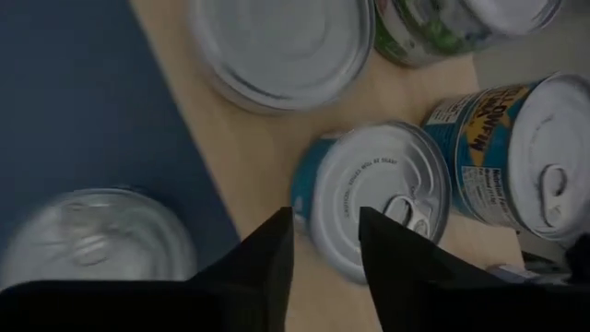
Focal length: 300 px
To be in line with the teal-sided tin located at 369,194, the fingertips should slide 2.3 centimetres to the right.
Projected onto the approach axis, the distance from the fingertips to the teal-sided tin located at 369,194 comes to 3.4 centimetres.
